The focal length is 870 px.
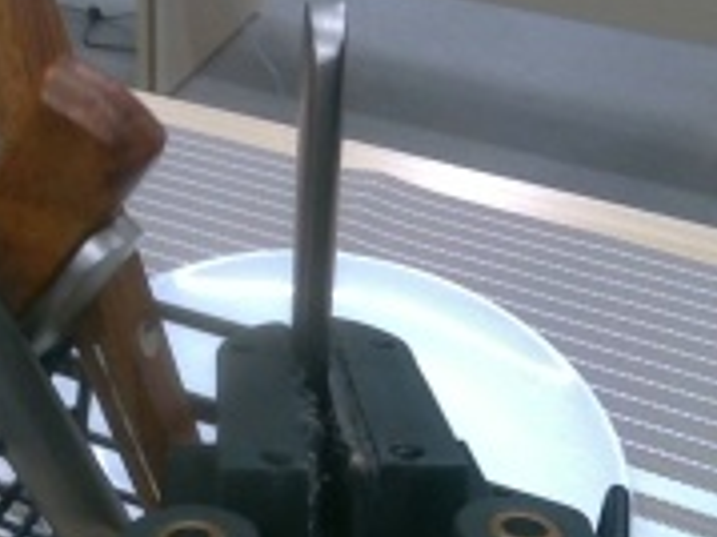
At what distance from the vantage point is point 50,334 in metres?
0.12

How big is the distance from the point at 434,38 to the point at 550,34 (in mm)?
323

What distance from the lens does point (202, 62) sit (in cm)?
200.7

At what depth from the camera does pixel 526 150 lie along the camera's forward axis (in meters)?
1.93

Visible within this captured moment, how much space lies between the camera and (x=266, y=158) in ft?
1.56

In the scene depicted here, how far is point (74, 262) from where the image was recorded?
10.5cm

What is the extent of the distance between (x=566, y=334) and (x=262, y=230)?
5.72 inches

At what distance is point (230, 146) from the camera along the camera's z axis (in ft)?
1.57

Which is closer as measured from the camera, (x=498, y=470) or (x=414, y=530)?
(x=414, y=530)

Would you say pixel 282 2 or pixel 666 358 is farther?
pixel 282 2

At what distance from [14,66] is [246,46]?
6.868ft

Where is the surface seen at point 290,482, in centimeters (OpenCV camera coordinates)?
(-0.6, 1.9, 7.6)

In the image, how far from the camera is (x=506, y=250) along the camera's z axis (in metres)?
0.43

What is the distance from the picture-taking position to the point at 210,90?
1926 millimetres

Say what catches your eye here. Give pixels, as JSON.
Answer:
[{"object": "thin steel utensil handle", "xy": [326, 186]}]

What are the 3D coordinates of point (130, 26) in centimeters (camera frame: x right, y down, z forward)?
(-56.5, -59.5, 212.2)

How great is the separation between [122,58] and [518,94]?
0.92 meters

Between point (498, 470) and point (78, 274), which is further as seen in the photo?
point (498, 470)
